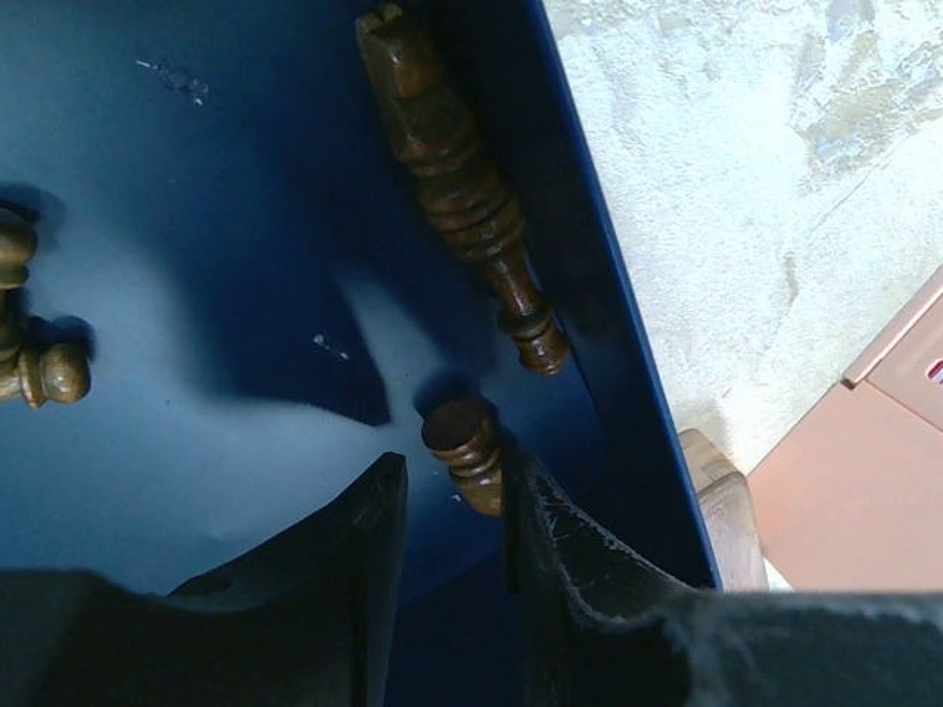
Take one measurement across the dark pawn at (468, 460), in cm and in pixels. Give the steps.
True size ≈ 3.2 cm
Edge pixels: (452, 400), (483, 515)
Size in the image = √((483 − 452)² + (515 − 400)²) = 119 px
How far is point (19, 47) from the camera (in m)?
0.09
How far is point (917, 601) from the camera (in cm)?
3.3
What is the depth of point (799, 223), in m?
0.18
